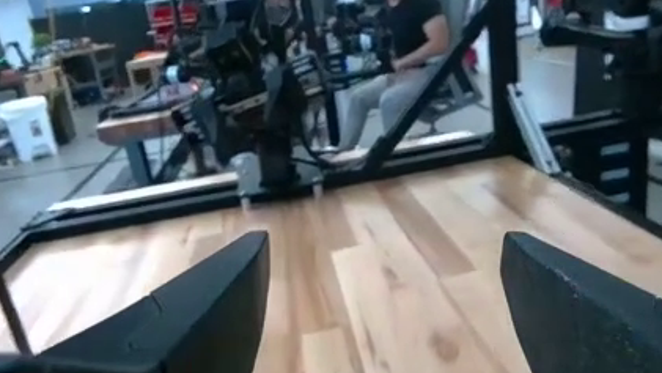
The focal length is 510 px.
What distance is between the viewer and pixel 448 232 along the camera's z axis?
579 millimetres

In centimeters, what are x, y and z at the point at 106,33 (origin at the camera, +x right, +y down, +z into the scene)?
(-211.9, -144.1, 479.5)

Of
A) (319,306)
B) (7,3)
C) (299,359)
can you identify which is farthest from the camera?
(7,3)

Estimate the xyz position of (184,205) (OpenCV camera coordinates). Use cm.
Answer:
(-21.5, 2.7, 76.0)

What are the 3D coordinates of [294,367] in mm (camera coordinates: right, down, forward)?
(-28, 141, 403)

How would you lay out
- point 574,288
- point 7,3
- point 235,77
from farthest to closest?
1. point 7,3
2. point 235,77
3. point 574,288

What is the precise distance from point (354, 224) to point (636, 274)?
31.4cm

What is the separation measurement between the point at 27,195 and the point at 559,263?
4.477 meters

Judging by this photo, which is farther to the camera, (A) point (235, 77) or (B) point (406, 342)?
(A) point (235, 77)

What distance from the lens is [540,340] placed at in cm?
8.9

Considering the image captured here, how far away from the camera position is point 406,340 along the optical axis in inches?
16.24

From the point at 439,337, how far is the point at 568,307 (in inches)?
13.77

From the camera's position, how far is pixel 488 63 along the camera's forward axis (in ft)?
2.482

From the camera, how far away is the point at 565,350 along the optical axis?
0.081 meters

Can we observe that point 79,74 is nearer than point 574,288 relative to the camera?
No

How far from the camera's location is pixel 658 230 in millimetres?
509

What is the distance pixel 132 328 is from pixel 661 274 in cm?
49.3

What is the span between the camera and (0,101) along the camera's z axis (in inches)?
190.81

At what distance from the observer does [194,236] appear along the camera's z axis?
685 mm

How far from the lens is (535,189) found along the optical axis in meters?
0.659

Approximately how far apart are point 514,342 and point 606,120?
58.3cm

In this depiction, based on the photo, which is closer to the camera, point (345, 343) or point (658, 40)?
point (345, 343)

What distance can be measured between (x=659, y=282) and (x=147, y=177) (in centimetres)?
170.1
